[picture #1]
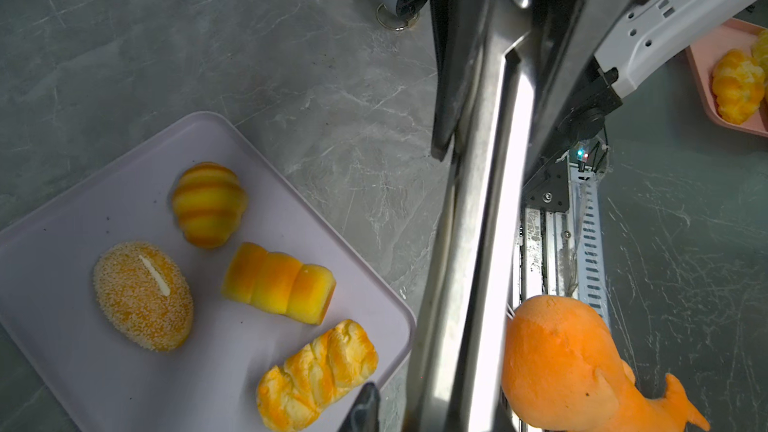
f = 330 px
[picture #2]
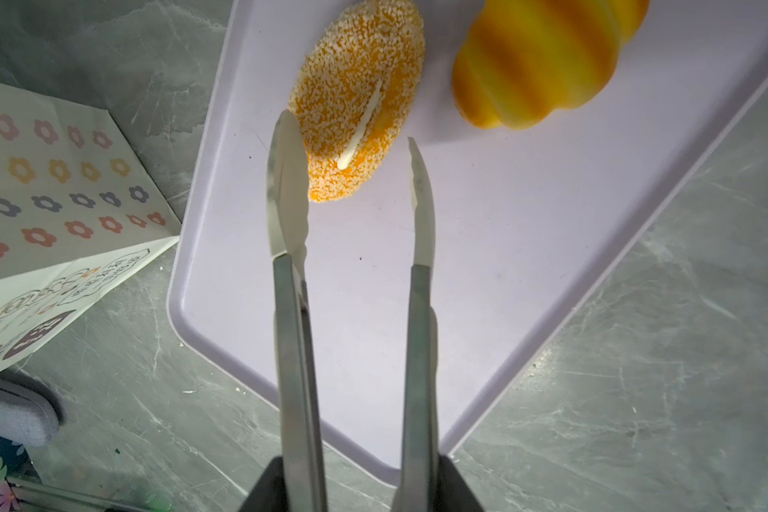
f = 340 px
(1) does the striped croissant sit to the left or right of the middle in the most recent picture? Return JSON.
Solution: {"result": "right"}
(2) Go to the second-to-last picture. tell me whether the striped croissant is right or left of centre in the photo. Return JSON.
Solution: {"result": "left"}
